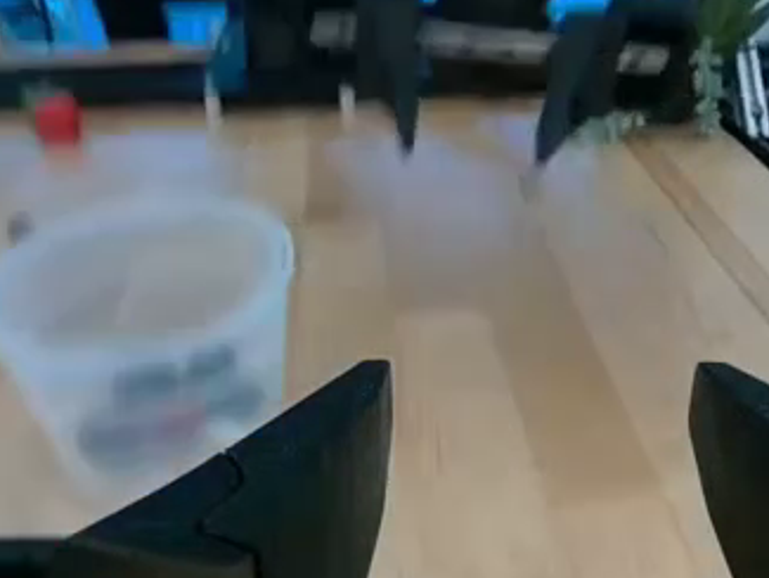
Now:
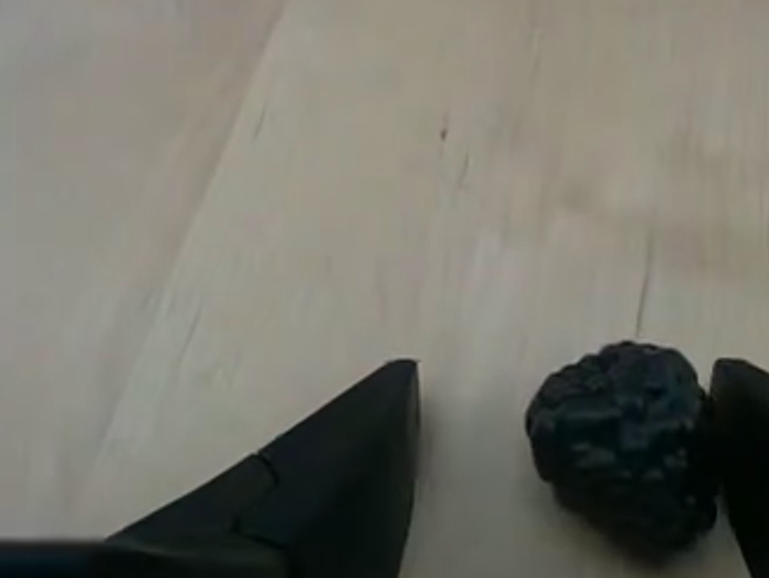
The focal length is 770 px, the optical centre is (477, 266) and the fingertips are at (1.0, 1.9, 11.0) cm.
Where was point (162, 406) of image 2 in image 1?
out of view
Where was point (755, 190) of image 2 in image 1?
[550, 559]
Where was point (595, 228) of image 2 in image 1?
out of view
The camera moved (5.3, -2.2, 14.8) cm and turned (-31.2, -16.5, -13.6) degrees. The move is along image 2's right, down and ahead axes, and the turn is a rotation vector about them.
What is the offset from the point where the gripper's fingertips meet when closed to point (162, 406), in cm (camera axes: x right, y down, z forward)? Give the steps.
In image 1: out of view, so can't triangulate
Depth ~ 10.8 cm
Right of the camera = (x - centre x) * depth / focal length = (162 - 477) * 10.8 / 770 = -4.4 cm
Down from the camera = (y - centre y) * depth / focal length = (406 - 266) * 10.8 / 770 = 2.0 cm
Offset = (right, down, depth) - fingertips = (-4.4, 2.0, 10.8) - (1.0, 1.9, 11.0) = (-5.4, 0.1, -0.2) cm
Would the fingertips close on that exact spot? no
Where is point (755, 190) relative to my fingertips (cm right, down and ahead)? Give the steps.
In image 1: (550, 559)
Lens distortion: small, but there's too little parallax to triangulate reliably
Depth ~ 12.3 cm
Right of the camera = (x - centre x) * depth / focal length = (755 - 477) * 12.3 / 770 = 4.4 cm
Down from the camera = (y - centre y) * depth / focal length = (190 - 266) * 12.3 / 770 = -1.2 cm
Offset = (right, down, depth) - fingertips = (4.4, -1.2, 12.3) - (1.0, 1.9, 11.0) = (3.4, -3.1, 1.3) cm
Would the fingertips close on that exact spot? no
